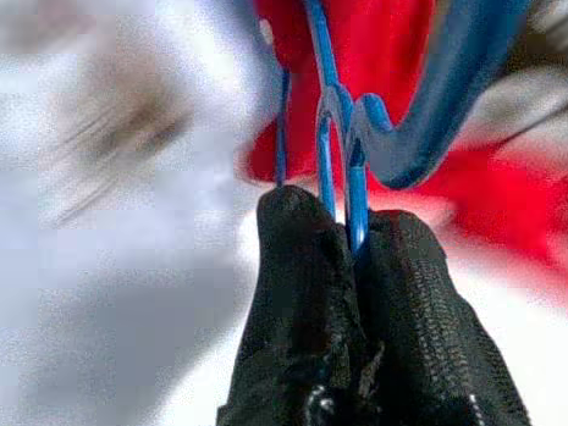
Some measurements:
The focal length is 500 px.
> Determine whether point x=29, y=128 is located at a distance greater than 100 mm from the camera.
Yes
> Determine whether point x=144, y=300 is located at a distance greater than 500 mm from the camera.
No
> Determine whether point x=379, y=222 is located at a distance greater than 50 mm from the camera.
Yes
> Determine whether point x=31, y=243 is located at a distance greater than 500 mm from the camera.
No
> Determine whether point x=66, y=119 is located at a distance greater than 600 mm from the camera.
No
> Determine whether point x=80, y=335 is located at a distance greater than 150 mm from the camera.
Yes
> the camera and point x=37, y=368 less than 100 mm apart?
No
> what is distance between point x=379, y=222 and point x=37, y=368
Roughly 152 mm
